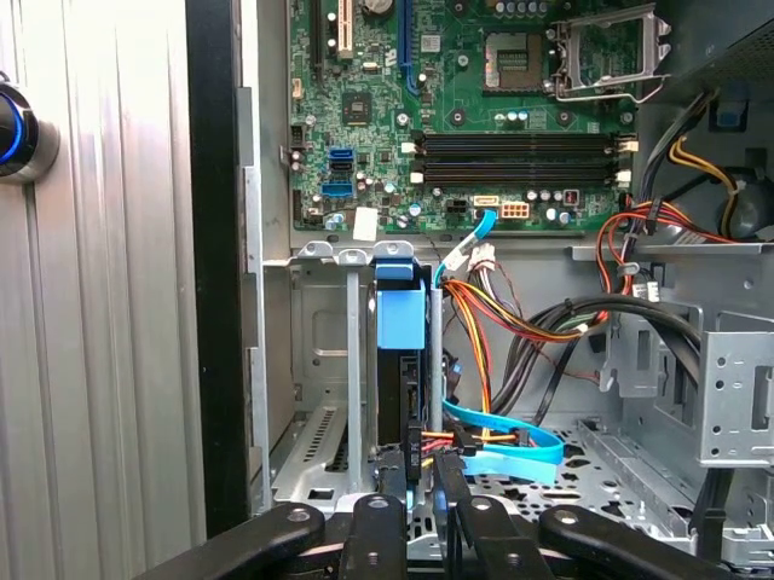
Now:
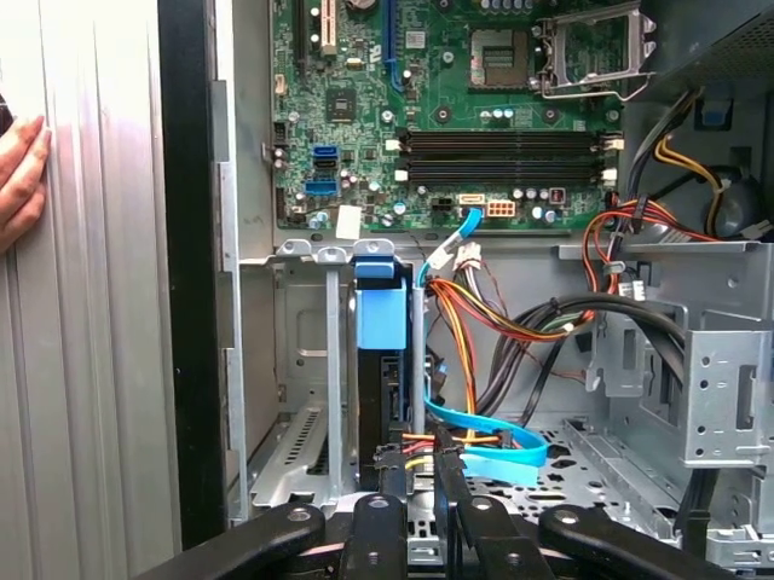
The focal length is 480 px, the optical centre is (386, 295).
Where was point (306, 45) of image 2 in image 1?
[323, 49]
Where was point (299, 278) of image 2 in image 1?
[315, 279]
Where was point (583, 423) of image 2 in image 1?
[596, 423]
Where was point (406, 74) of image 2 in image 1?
[422, 77]
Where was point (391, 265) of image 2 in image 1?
[410, 266]
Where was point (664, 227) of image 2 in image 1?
[678, 229]
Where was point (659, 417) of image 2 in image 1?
[673, 417]
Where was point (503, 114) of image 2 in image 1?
[517, 116]
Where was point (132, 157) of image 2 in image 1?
[152, 160]
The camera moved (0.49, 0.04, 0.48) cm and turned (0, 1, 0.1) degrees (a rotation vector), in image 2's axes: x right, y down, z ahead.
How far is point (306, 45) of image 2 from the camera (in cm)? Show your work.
Match in image 1: (323, 49)
Lens distortion: small
Without the rotation = (323, 49) rotated by (0, -1, -0.1) degrees = (314, 49)
Disparity in x = 314 − 306 = 8 px, too small to triangulate
Depth ≈ 33.5 cm
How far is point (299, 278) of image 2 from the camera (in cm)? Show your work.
Match in image 1: (315, 279)
Lens distortion: small
Without the rotation = (315, 279) rotated by (0, -1, -0.1) degrees = (306, 279)
Disparity in x = 306 − 299 = 7 px, too small to triangulate
Depth ≈ 36.6 cm
